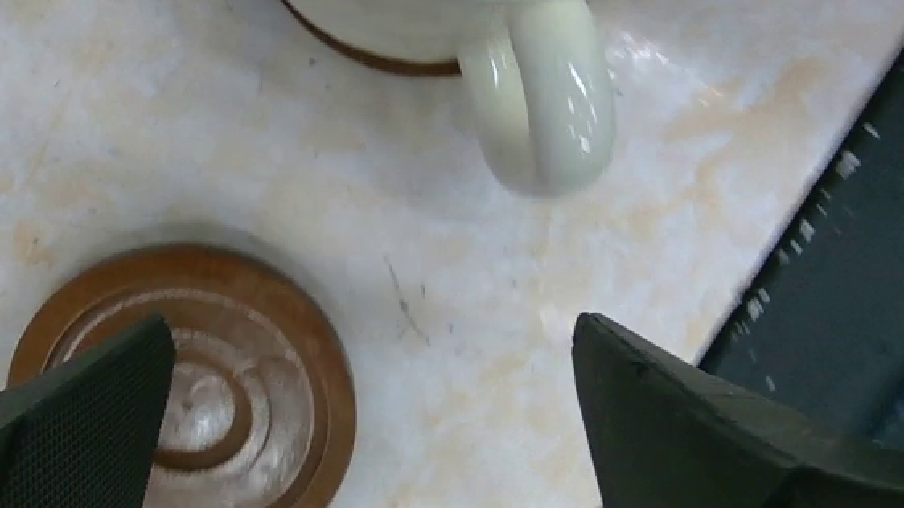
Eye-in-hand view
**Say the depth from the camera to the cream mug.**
Approx. 12.7 centimeters

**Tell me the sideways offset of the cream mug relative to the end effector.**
2.9 centimeters right

